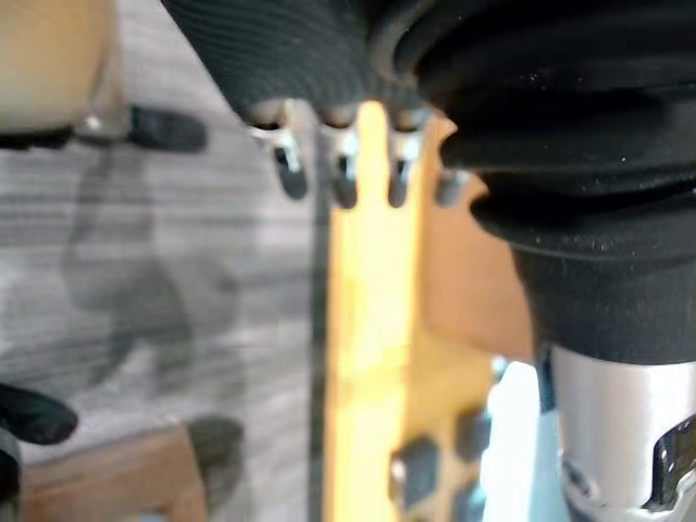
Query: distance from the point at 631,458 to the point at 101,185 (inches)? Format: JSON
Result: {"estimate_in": 24.1}
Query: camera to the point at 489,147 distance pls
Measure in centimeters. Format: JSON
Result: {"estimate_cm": 6.5}
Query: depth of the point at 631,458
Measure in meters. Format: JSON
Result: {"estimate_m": 0.081}
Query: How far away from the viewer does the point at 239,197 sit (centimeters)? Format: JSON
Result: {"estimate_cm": 58.9}
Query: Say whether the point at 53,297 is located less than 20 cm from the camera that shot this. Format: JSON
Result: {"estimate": false}
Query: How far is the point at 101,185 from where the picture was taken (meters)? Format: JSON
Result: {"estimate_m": 0.475}
